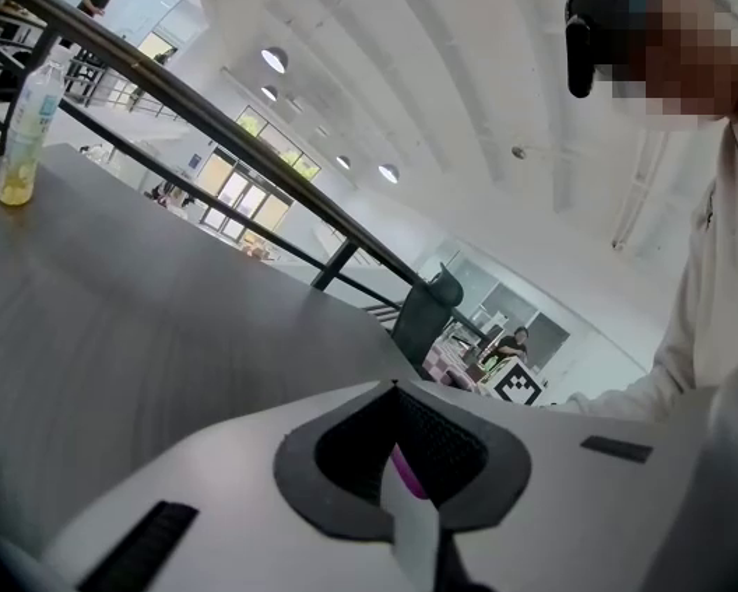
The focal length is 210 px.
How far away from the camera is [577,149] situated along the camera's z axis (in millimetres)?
1589

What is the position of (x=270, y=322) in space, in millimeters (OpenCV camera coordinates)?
(-212, 59, 440)

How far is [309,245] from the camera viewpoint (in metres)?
7.978

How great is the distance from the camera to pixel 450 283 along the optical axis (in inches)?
45.86

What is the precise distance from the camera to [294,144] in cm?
643.6

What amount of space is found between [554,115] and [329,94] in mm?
5785

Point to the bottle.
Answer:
(18, 129)

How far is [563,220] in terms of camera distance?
2.691 metres

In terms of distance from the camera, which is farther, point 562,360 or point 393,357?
point 562,360

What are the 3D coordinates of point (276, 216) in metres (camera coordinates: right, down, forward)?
(-3.735, -3.060, 7.691)

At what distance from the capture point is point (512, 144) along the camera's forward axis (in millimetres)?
2544

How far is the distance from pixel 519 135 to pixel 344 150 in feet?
19.666

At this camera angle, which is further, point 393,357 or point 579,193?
point 579,193

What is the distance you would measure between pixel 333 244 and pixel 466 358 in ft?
20.285

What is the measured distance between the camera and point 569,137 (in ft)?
5.123

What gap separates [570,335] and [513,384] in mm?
5332

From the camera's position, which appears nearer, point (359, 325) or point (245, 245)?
point (359, 325)

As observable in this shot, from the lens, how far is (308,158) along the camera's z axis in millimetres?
6984
